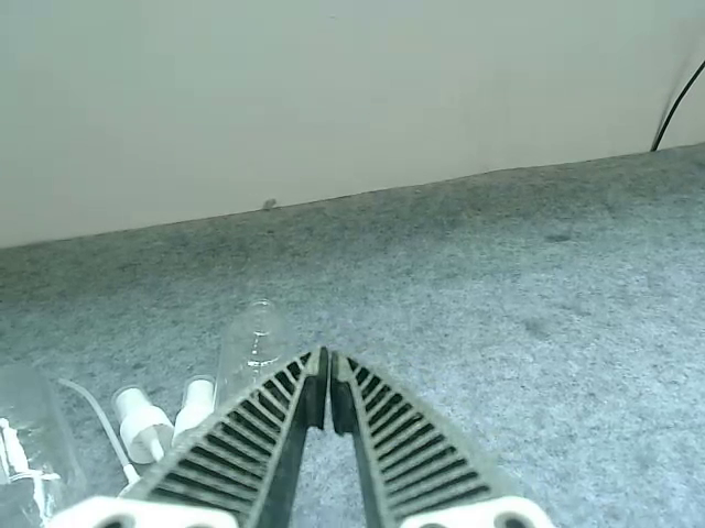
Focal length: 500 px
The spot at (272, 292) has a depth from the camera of thirty-five centimetres.
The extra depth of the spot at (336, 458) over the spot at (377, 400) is thirteen centimetres.
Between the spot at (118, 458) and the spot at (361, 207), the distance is twenty-eight centimetres.
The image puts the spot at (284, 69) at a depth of thirty-nine centimetres.
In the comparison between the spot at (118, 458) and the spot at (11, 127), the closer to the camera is the spot at (118, 458).
